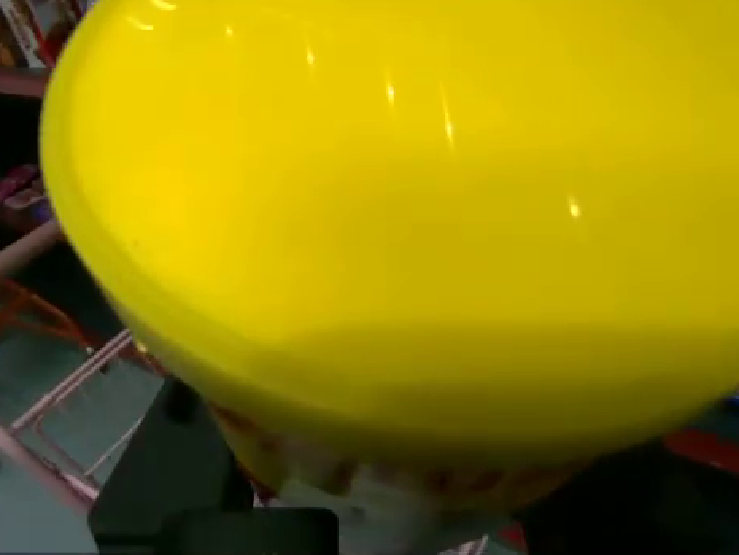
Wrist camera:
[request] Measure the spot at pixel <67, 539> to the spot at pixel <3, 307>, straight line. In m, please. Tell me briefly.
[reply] roughly 0.74 m
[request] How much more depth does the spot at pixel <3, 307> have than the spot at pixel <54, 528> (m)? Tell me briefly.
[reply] Depth difference is 0.31 m.
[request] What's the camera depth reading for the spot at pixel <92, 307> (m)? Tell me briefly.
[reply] It's about 1.52 m away.
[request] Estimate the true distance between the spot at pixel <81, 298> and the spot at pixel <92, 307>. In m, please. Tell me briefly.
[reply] Around 0.07 m, point to point.
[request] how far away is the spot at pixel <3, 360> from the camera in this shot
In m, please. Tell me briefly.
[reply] Depth: 1.53 m.
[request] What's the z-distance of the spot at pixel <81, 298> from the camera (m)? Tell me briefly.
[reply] Its depth is about 1.56 m.
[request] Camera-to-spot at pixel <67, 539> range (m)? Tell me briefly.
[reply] Looks like 1.13 m.
